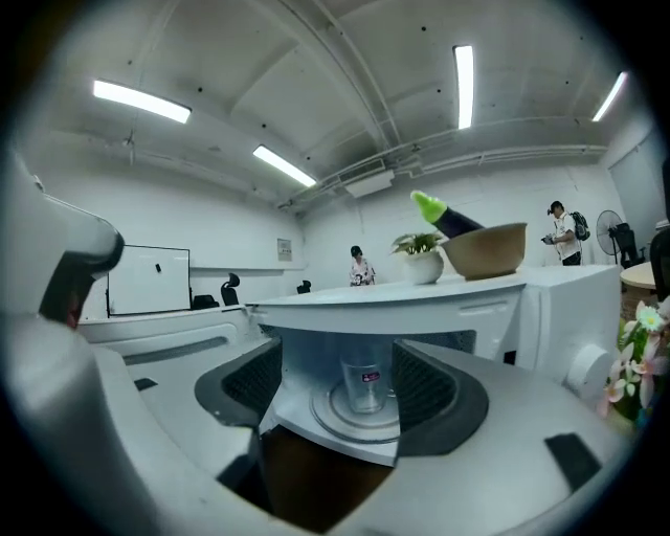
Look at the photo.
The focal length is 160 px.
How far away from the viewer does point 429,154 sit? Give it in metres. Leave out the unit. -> 2.67
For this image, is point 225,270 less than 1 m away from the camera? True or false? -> False.
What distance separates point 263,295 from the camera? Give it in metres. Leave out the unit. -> 3.35
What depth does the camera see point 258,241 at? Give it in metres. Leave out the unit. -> 3.36
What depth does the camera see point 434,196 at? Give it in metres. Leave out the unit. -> 2.79
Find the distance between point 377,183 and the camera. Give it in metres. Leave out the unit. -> 3.04
